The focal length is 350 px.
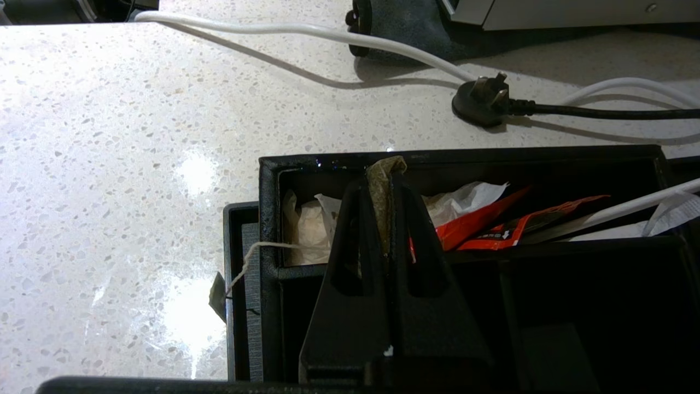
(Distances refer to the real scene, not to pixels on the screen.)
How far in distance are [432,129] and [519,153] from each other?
12.6cm

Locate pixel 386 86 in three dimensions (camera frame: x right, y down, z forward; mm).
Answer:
(29, -89, 271)

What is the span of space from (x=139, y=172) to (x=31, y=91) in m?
0.105

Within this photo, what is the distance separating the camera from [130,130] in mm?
226

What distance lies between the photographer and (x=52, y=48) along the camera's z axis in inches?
9.99

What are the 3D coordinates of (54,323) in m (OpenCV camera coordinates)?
(-0.142, 0.059, 0.168)

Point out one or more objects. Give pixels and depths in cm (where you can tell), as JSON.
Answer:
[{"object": "tea bag", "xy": [381, 202]}, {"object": "black tray", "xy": [267, 218], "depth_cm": 11.8}]

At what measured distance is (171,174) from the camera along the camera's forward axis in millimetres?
213

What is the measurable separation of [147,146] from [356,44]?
0.153m

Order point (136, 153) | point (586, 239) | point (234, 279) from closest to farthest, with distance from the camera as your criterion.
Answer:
point (586, 239) < point (234, 279) < point (136, 153)

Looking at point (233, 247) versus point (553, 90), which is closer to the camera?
point (233, 247)

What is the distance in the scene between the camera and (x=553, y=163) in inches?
5.37

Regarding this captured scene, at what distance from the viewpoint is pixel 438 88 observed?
0.277 meters

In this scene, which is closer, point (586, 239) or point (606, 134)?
point (586, 239)

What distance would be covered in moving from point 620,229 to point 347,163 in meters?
0.112

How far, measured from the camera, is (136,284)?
0.591ft

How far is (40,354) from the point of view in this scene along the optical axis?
0.161 metres

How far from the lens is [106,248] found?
0.188 m
